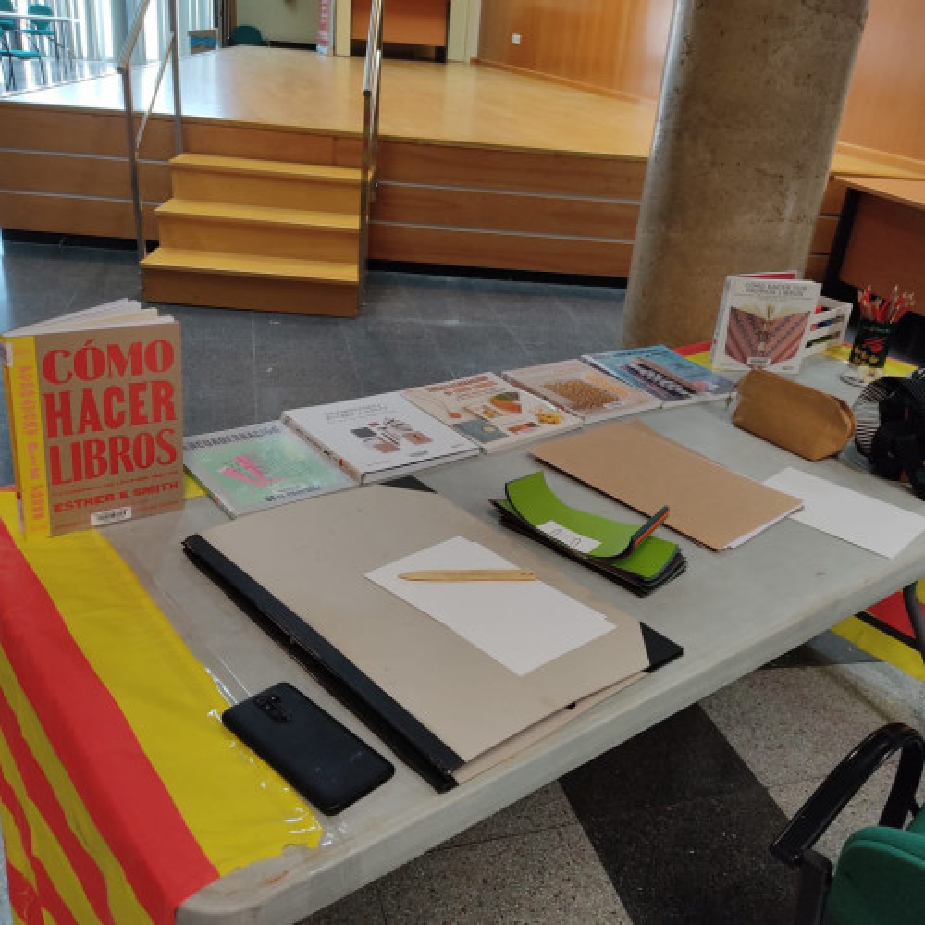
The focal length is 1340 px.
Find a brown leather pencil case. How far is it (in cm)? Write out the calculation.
Pixel: (792, 415)
Opposite edges: (739, 394), (850, 437)
Size in pixels = sqrt((850 - 739)^2 + (437 - 394)^2) = 119 px
Real size: about 16.0 cm
Distance = focal length * real size / size in pixels = 1340 * 16.0 / 119 = 180.2 cm
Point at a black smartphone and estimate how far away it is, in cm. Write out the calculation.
Pixel: (308, 748)
Opposite edges: (235, 703), (374, 789)
Size in pixels = sqrt((374 - 235)^2 + (789 - 703)^2) = 163 px
Real size: about 14.8 cm
Distance = focal length * real size / size in pixels = 1340 * 14.8 / 163 = 121.7 cm
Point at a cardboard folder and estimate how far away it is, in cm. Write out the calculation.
Pixel: (400, 637)
Opposite edges: (189, 537), (585, 703)
Size in pixels = sqrt((585 - 189)^2 + (703 - 537)^2) = 429 px
Real size: about 42.6 cm
Distance = focal length * real size / size in pixels = 1340 * 42.6 / 429 = 133.1 cm
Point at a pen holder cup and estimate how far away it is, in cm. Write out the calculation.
Pixel: (868, 352)
Opposite edges: (855, 383), (881, 322)
Size in pixels = sqrt((881 - 855)^2 + (383 - 322)^2) = 66 px
Real size: about 10.2 cm
Distance = focal length * real size / size in pixels = 1340 * 10.2 / 66 = 207.1 cm
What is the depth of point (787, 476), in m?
1.726
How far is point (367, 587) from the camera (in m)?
1.388
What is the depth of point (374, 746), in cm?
122.9
